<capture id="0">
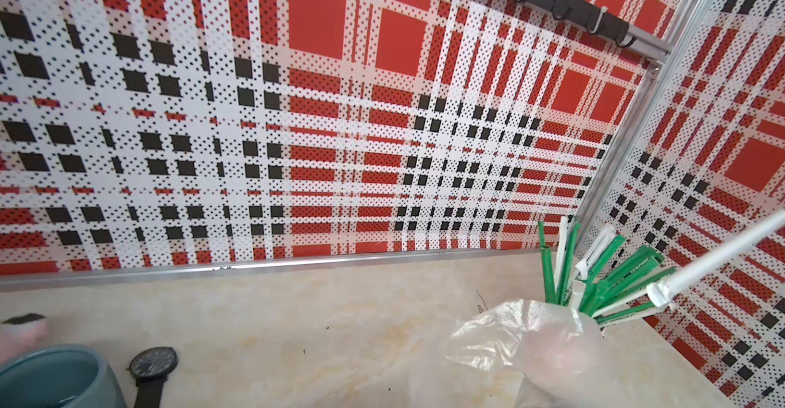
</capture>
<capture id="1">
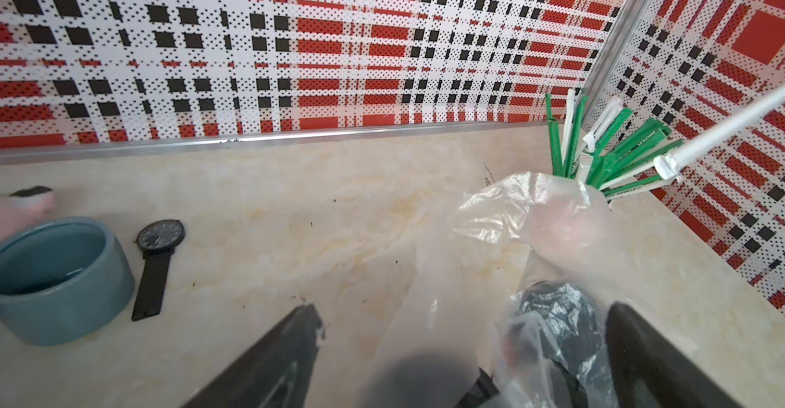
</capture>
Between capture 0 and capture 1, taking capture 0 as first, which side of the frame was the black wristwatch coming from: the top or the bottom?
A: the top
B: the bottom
B: the bottom

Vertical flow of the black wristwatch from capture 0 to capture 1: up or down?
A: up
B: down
A: up

